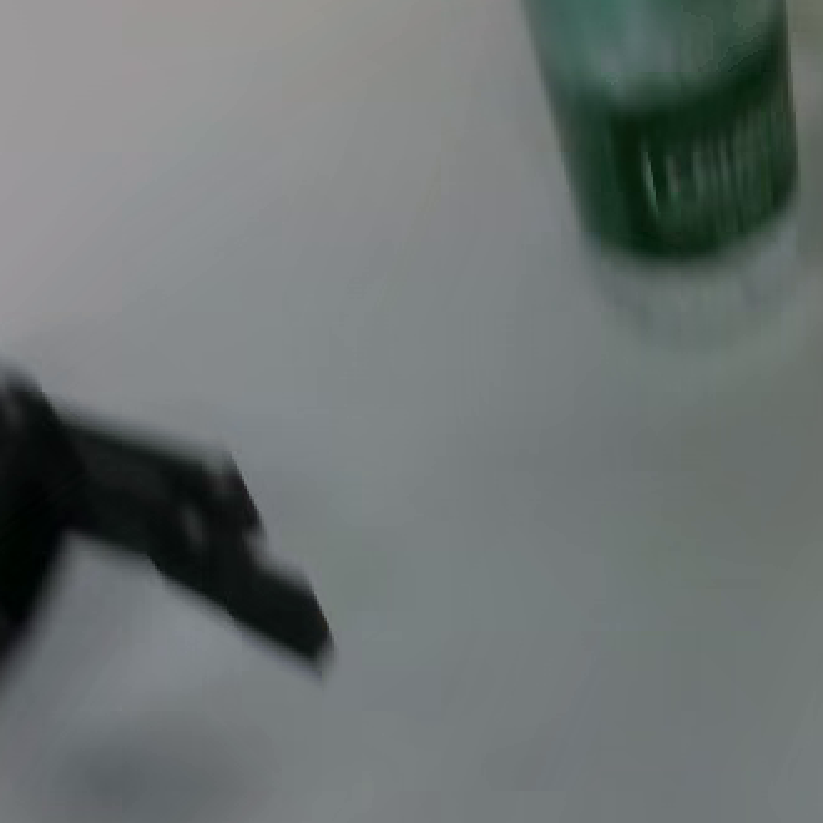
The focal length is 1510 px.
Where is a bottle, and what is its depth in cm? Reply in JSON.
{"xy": [669, 93], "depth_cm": 33.9}
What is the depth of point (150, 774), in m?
0.365
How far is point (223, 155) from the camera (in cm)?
47.0
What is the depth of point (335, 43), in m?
0.487
